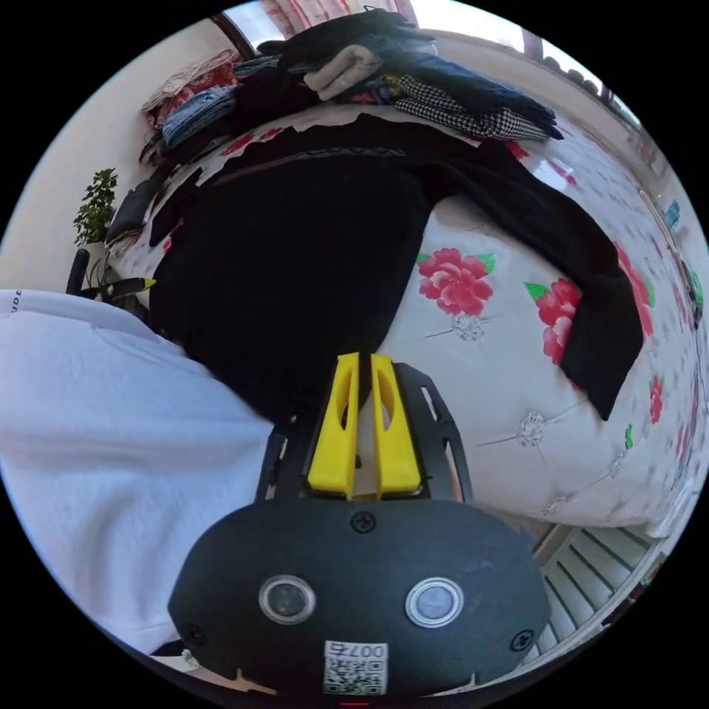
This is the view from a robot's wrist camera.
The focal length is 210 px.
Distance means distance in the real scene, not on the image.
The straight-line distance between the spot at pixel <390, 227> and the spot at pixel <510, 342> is 17.6 centimetres.
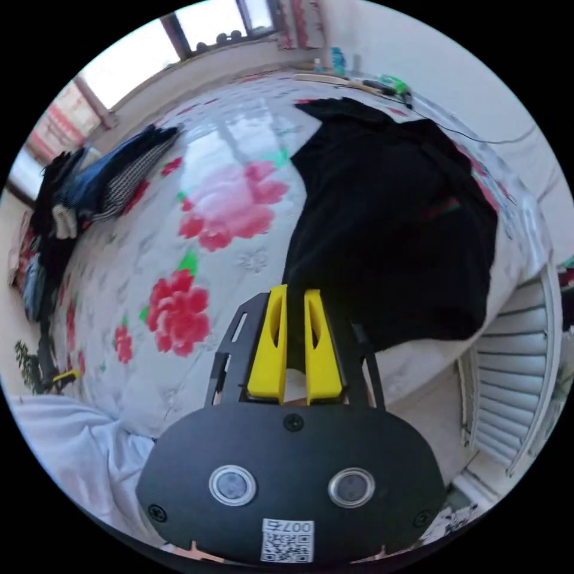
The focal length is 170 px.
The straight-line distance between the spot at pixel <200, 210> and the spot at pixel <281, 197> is 14.2 centimetres.
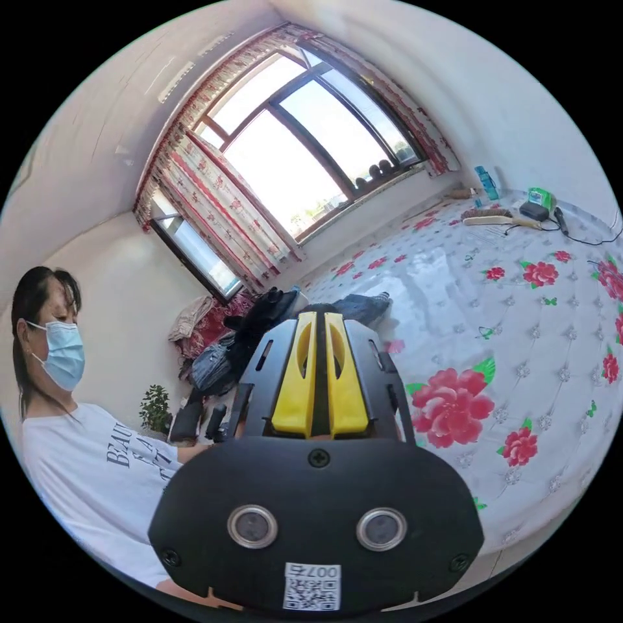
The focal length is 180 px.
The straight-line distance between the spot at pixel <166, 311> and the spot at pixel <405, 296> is 258.9 centimetres.
